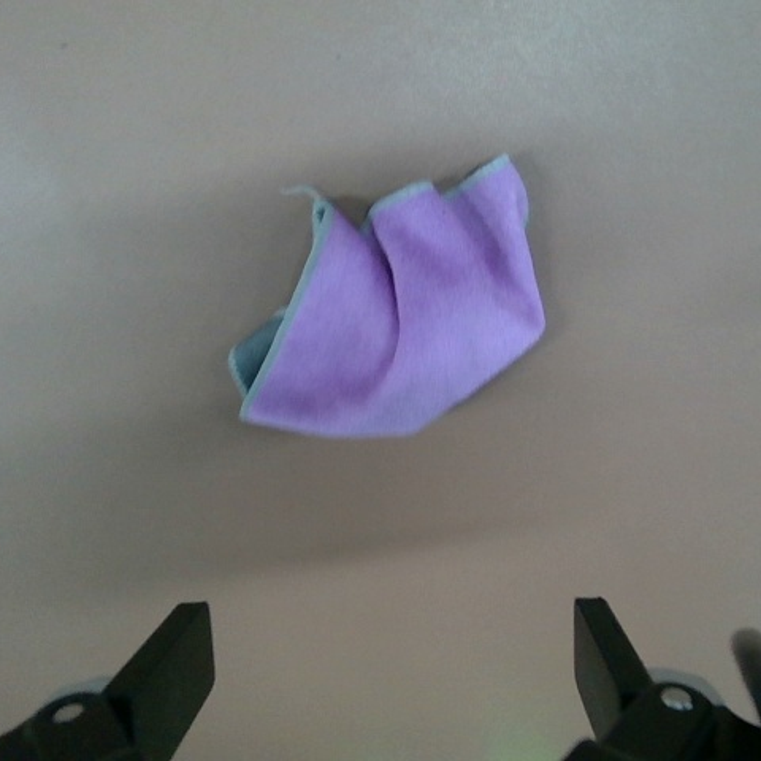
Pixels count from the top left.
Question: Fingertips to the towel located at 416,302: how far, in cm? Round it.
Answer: 21

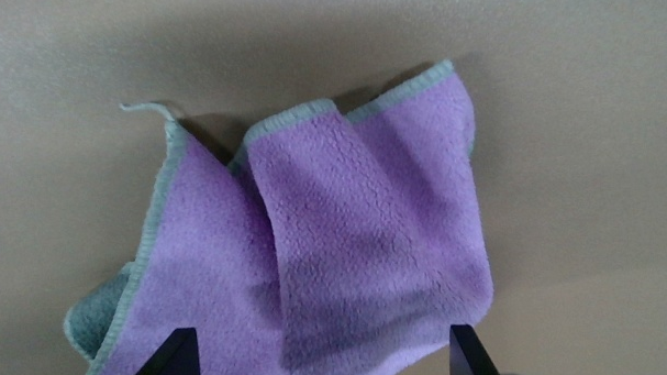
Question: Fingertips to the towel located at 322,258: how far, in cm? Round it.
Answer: 3

